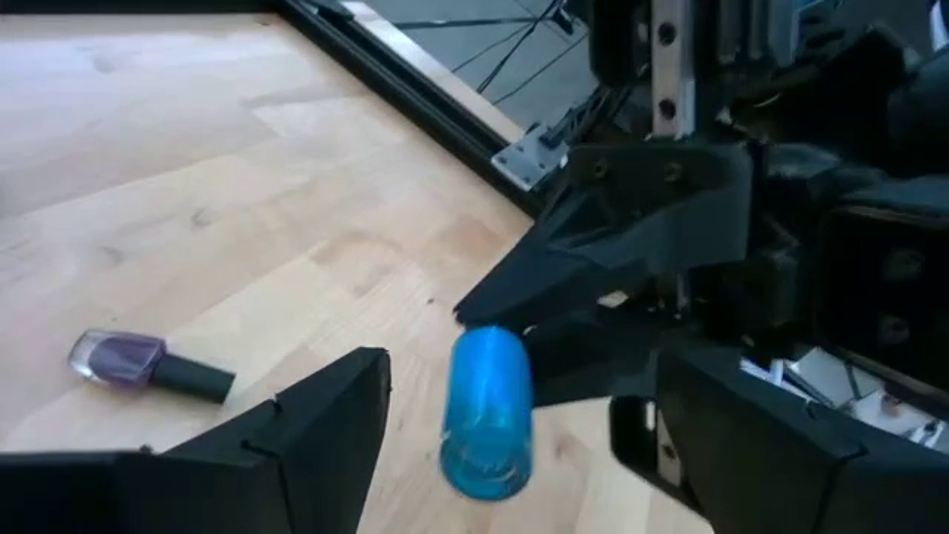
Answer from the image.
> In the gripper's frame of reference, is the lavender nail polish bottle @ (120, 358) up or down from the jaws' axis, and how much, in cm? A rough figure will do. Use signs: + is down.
5
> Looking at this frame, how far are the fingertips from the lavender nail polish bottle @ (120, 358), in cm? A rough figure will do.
19
